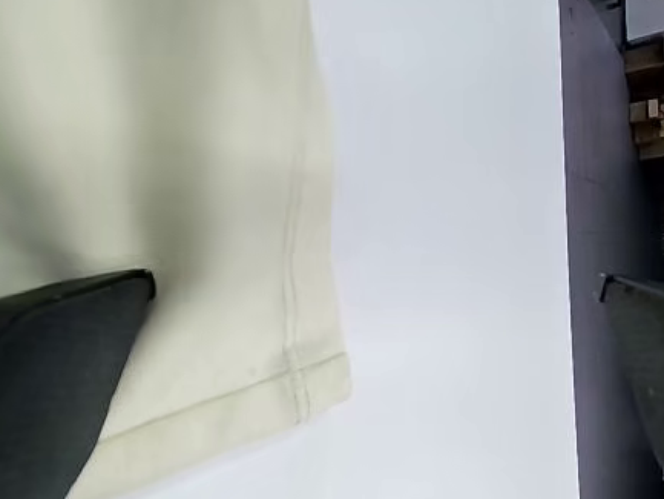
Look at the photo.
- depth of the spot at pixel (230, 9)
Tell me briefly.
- The depth is 0.106 metres.
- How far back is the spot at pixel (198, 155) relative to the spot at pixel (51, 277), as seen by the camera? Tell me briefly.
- The spot at pixel (198, 155) is farther by 0.020 metres.
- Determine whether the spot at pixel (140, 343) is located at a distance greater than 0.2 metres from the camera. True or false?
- False
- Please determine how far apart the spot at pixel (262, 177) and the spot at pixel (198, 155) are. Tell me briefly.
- Around 0.016 metres, point to point.
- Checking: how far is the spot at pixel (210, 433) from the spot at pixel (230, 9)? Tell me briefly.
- The distance is about 0.092 metres.
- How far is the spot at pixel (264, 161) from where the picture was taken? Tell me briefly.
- Depth: 0.113 metres.
